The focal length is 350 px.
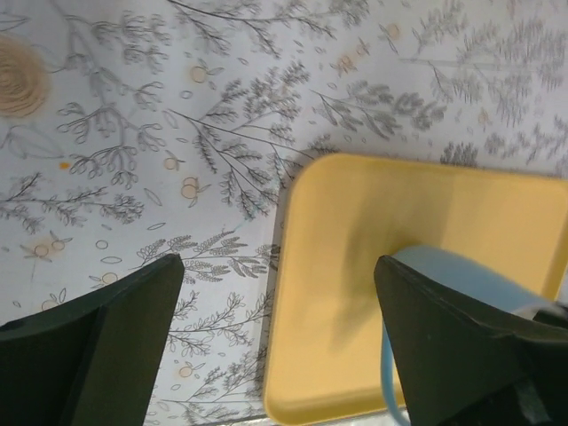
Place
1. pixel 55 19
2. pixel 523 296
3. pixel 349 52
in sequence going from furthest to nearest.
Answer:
pixel 349 52 → pixel 523 296 → pixel 55 19

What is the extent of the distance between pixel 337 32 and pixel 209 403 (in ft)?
0.917

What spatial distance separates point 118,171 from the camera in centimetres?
19.9

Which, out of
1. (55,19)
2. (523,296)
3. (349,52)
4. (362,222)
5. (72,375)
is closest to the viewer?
(72,375)

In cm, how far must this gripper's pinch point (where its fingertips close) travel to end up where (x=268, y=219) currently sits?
9.1

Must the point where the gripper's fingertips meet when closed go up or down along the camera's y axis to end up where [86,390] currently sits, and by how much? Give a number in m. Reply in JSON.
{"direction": "down", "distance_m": 0.020}

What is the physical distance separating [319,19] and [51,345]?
220 mm

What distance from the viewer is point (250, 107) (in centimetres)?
21.4

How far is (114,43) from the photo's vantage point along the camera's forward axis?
0.595 feet

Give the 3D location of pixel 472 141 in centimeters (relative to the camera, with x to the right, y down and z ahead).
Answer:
(15.2, -6.2, 27.9)

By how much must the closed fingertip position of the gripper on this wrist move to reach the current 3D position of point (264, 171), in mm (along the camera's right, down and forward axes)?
(-10, -49, 79)

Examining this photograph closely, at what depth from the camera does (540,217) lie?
32.7 centimetres

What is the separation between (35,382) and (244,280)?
0.604ft

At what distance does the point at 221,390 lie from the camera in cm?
26.2

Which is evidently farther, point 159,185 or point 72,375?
point 159,185

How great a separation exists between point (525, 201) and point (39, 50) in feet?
1.247

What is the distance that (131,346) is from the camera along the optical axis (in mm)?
99

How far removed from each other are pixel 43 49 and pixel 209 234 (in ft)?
0.433

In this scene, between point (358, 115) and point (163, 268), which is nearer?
point (163, 268)

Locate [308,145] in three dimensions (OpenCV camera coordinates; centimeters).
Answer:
(1.5, -4.8, 23.3)

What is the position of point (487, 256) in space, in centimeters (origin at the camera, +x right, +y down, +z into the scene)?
(18.7, 3.5, 31.7)

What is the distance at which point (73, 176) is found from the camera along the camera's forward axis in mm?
191

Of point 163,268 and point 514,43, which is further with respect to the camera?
point 514,43

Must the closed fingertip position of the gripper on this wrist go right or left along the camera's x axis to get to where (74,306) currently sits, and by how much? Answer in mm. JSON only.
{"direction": "left", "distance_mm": 51}

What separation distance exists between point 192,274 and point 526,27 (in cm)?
31.5

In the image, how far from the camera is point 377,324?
29.4cm

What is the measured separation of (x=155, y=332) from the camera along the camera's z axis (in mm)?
118
